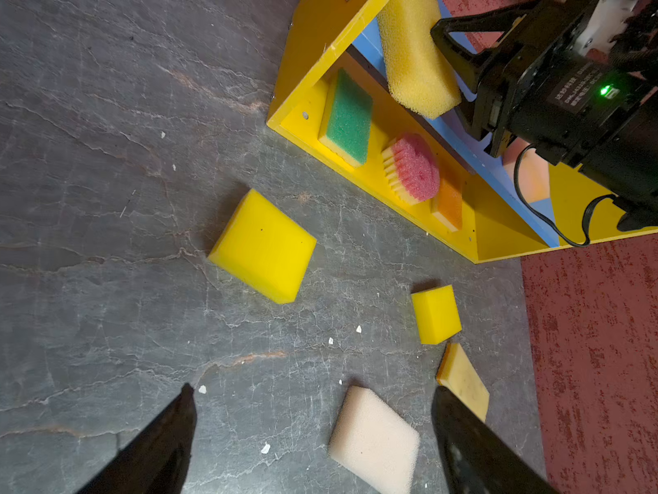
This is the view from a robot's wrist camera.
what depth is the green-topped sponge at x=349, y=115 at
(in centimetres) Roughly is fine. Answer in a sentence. The camera sees the green-topped sponge at x=349, y=115 at a depth of 38 centimetres.
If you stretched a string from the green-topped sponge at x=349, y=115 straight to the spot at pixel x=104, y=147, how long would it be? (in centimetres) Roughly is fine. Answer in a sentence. As the crow flies, the green-topped sponge at x=349, y=115 to the spot at pixel x=104, y=147 is 28 centimetres.
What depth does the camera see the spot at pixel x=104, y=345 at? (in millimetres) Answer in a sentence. The distance between the lens and the spot at pixel x=104, y=345 is 189 millimetres.
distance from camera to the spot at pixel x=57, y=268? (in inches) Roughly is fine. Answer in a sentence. The camera sees the spot at pixel x=57, y=268 at a depth of 7 inches.
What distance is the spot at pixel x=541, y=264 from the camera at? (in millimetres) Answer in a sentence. The distance from the camera to the spot at pixel x=541, y=264 is 821 millimetres.
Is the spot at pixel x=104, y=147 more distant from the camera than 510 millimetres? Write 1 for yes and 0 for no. 0
